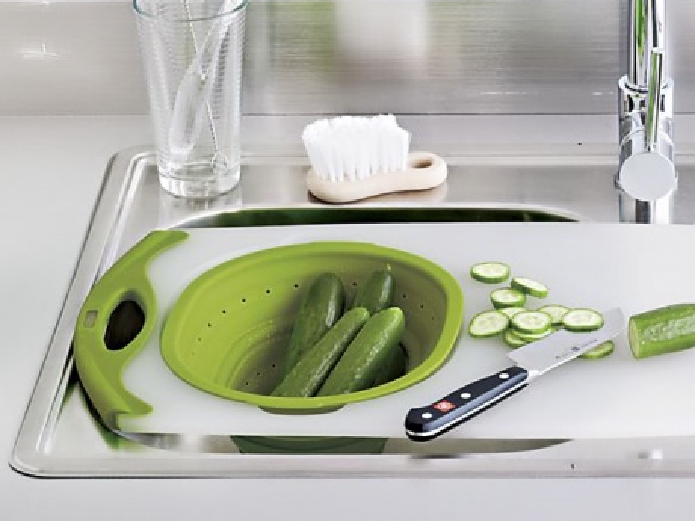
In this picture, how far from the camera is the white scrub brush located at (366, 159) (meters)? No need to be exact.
About 2.03 meters from the camera.
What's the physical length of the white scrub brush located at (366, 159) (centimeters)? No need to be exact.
close to 11 centimeters
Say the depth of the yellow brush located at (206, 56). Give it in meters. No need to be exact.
I'd estimate 2.00 meters.
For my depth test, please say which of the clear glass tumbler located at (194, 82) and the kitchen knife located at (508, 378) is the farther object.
The clear glass tumbler, I'd say.
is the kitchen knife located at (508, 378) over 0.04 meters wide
no
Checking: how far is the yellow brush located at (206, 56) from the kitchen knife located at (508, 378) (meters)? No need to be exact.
0.42 meters
